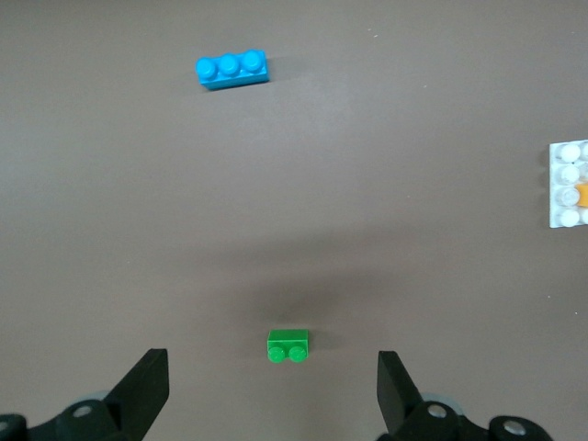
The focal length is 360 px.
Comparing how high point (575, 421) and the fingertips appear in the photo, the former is lower.
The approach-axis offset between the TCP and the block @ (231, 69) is 33.5 cm.
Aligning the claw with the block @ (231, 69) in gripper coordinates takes 7.7 cm left and 24.2 cm up.
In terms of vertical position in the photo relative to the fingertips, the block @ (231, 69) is further up.
